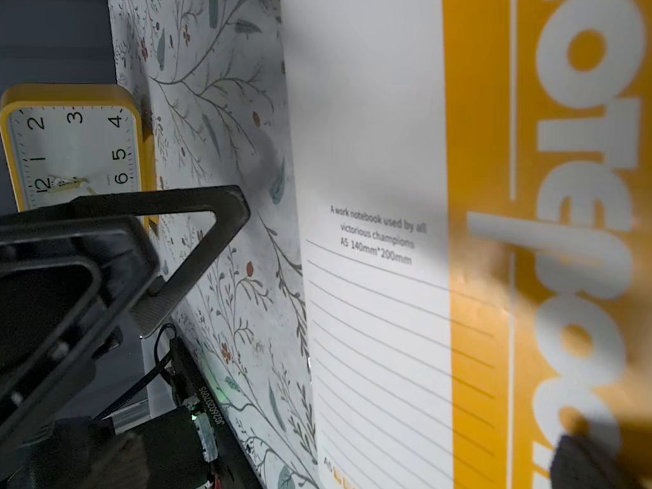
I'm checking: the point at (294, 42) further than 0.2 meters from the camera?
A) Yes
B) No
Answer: B)
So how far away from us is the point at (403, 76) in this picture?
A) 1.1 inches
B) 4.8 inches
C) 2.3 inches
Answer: B)
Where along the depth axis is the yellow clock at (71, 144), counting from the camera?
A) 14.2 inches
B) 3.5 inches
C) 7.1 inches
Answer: A)
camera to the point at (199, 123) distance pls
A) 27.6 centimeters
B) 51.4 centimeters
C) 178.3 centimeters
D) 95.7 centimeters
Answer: A)
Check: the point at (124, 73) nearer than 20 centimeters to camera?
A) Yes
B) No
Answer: B)
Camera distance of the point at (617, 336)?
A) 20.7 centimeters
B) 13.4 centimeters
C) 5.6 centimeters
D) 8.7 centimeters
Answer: D)
